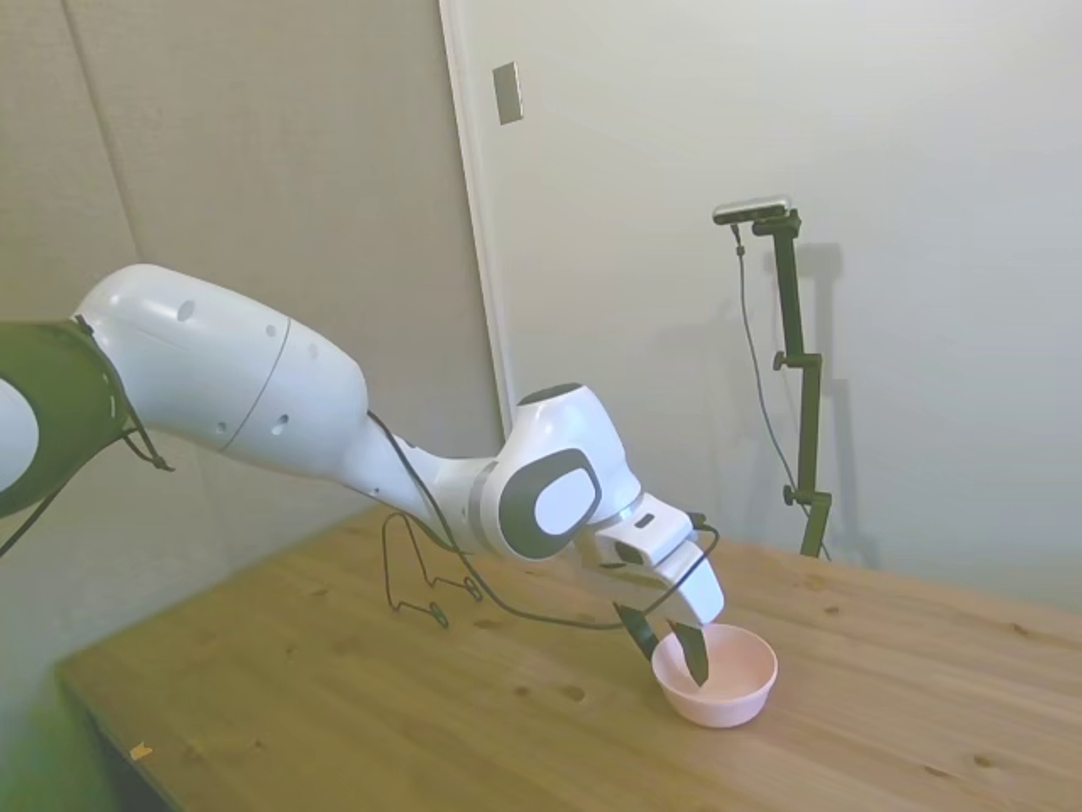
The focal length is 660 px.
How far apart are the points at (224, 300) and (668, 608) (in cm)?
47.3
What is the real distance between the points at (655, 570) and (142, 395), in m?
0.43
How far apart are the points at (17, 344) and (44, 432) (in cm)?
4.7
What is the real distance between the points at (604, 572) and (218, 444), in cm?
41.9
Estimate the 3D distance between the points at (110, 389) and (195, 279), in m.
0.10
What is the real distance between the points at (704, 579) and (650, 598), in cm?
7.3
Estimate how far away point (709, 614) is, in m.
0.61
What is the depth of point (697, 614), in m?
0.61
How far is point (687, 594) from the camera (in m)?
0.60
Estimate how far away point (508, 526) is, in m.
0.56
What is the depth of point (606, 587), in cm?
72.6
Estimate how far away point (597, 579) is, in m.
0.73
